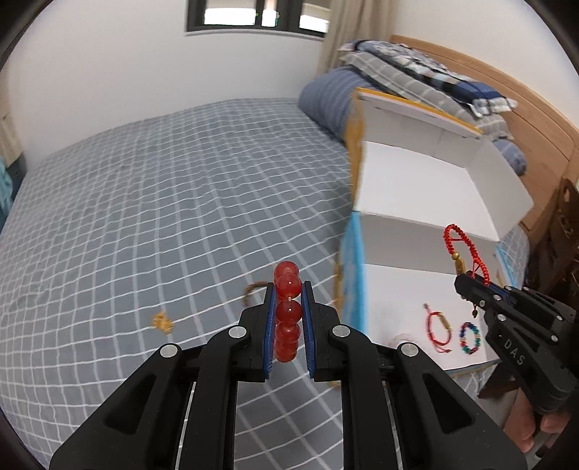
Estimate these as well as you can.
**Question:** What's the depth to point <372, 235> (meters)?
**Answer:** 0.341 m

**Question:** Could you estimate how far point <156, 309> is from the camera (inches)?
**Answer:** 11.4 in

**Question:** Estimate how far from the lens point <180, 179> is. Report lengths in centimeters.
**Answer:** 54.7 cm

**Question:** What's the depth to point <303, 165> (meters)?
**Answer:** 0.648 m

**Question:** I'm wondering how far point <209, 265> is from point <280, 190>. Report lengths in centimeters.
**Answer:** 27.3 cm

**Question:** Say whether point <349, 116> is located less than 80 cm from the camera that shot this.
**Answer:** yes

